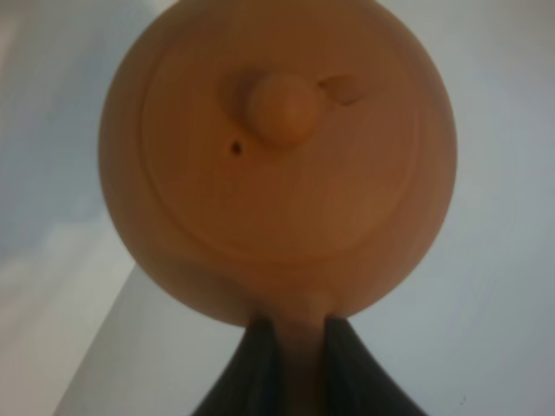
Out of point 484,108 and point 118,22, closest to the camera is point 118,22.
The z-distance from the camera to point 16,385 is 30 centimetres.
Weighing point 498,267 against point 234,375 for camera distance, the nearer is point 234,375.
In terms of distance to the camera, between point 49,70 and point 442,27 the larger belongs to point 442,27.
